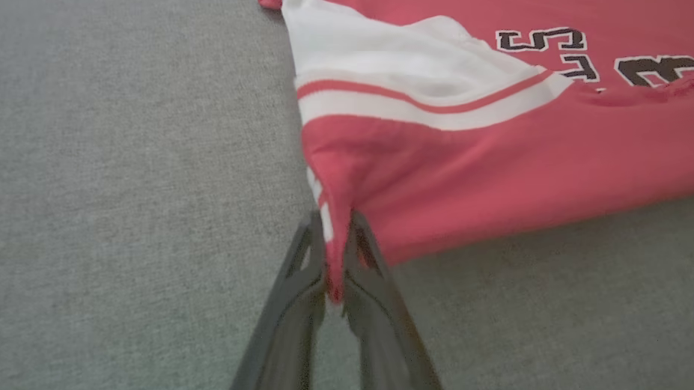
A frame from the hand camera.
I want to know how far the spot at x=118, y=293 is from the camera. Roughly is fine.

0.12 meters.

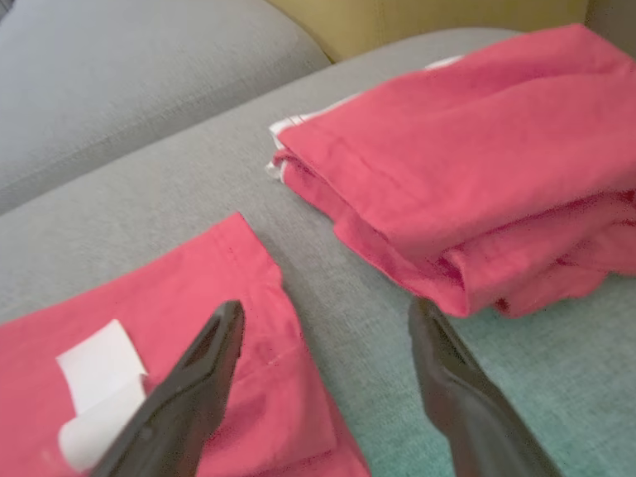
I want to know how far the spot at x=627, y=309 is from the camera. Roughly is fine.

0.13 meters.

